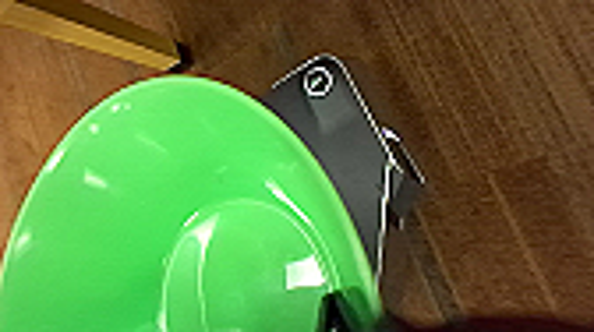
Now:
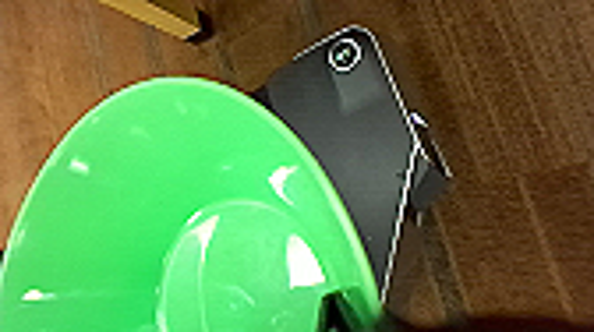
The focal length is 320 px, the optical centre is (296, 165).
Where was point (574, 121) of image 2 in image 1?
[529, 120]
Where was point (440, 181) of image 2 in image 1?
[416, 189]
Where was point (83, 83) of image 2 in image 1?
[68, 119]
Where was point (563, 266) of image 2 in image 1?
[537, 251]
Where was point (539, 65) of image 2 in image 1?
[493, 71]
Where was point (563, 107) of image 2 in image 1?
[520, 107]
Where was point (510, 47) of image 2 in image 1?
[467, 58]
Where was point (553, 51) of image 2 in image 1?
[504, 58]
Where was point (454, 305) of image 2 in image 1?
[445, 298]
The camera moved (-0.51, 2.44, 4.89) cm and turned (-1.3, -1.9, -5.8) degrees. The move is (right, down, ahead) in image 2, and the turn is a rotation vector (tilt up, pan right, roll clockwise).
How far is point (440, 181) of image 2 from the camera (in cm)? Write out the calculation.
Same point in image 1: (416, 189)
Lens distortion: small
Without the rotation = (416, 189) rotated by (1.3, 1.9, 5.8) degrees = (425, 195)
Parallax in x = 425 - 440 = -15 px
Pixels from centre = 425 - 296 = 129 px
Depth = (focal length × move right - pixels from centre × move ahead) / parallax = (320 × (-0.51) - 129 × 4.89) / (-15) = (-163.2 - 630.81) / (-15) = -794.01 / (-15) = 52.9 cm
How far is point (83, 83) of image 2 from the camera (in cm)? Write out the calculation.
Same point in image 1: (68, 119)
Lens distortion: small
Without the rotation = (68, 119) rotated by (1.3, 1.9, 5.8) degrees = (89, 91)
Parallax in y = 91 - 83 = 8 px, too small to triangulate
Depth ≈ 139.2 cm
